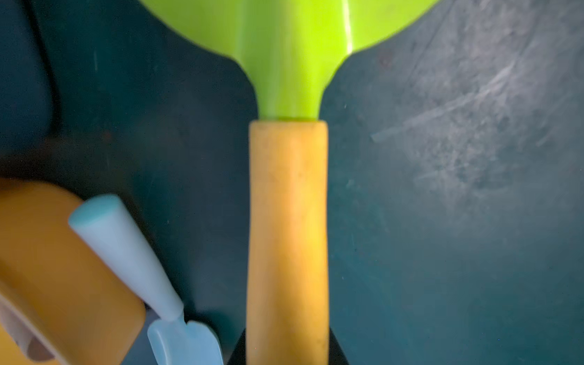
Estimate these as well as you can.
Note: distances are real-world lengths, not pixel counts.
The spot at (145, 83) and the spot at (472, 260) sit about 7 inches from each other.
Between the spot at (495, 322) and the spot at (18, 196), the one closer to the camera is the spot at (18, 196).
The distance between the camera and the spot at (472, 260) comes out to 5 inches.
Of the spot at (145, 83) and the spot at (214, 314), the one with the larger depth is the spot at (214, 314).
